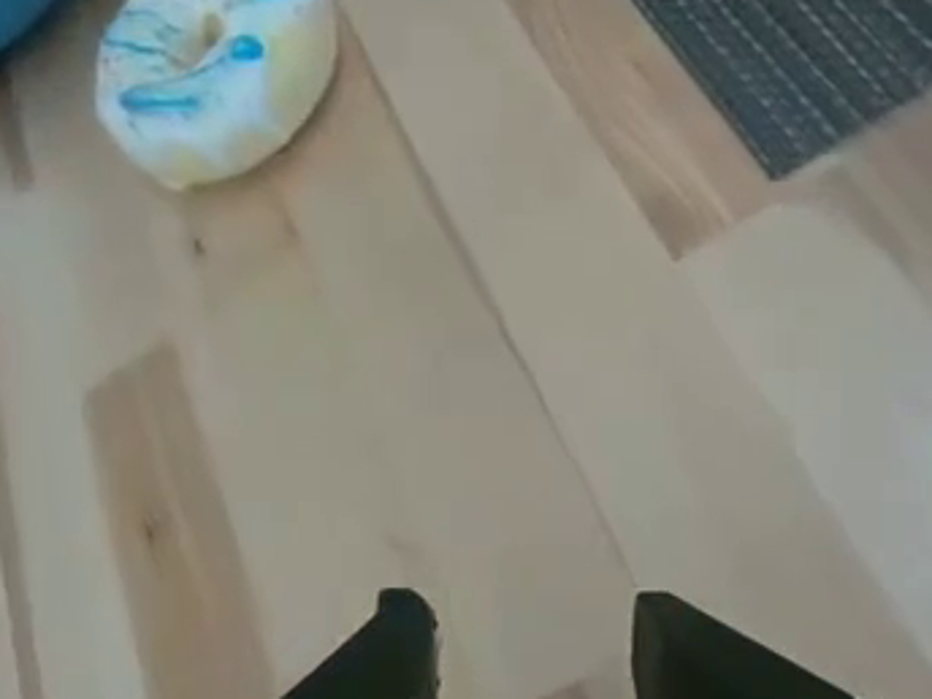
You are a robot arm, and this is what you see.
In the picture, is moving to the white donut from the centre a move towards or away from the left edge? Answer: Towards
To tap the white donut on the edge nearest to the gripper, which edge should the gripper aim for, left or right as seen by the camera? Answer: Right
